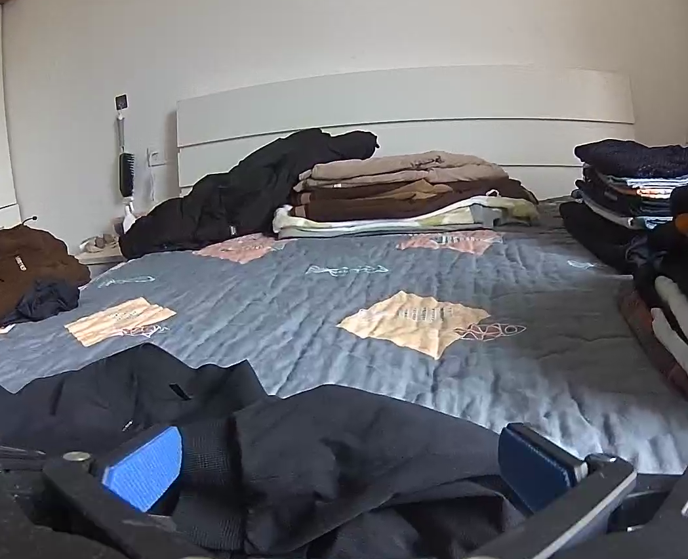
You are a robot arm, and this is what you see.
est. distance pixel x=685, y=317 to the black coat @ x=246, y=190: 43.9 in
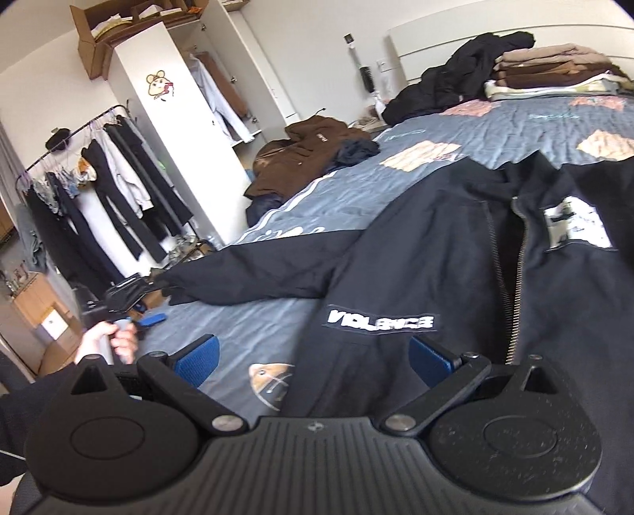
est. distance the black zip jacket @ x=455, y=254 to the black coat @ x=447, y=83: 42.3 in
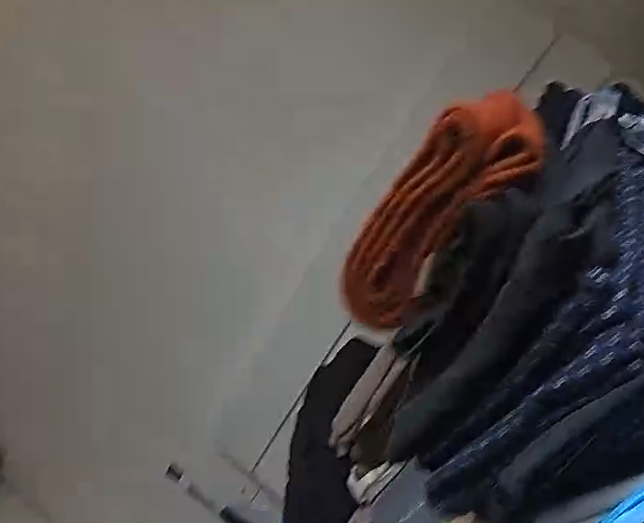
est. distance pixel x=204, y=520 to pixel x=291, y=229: 43.6 in
